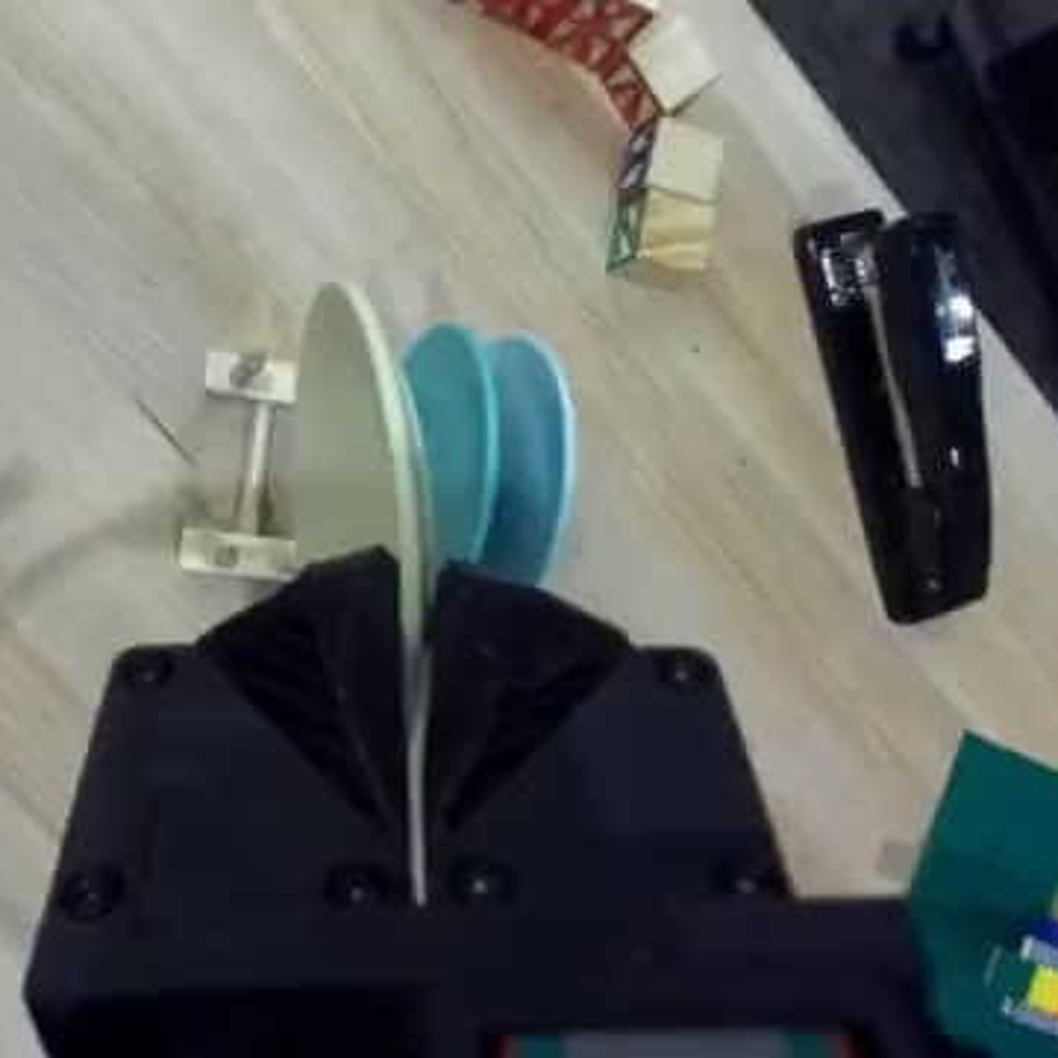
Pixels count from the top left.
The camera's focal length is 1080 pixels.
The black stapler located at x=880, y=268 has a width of 5.8 cm.
